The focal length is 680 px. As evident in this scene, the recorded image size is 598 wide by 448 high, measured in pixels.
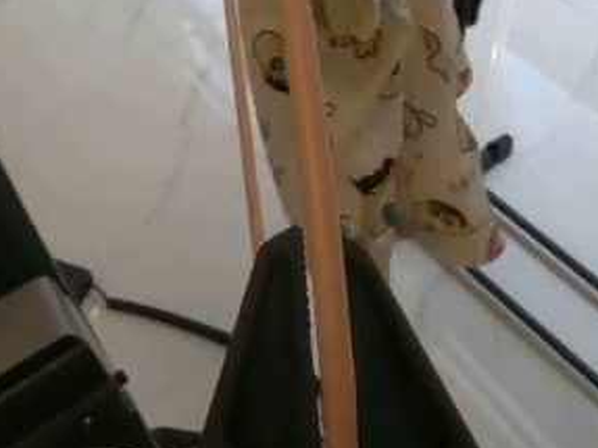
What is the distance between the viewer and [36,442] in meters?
0.354

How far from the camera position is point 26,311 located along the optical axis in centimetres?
38.1

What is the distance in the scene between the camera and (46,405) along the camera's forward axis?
14.21 inches

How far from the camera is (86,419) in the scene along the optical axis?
0.363 metres

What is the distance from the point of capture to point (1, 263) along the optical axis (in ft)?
1.322

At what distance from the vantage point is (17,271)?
1.310 ft
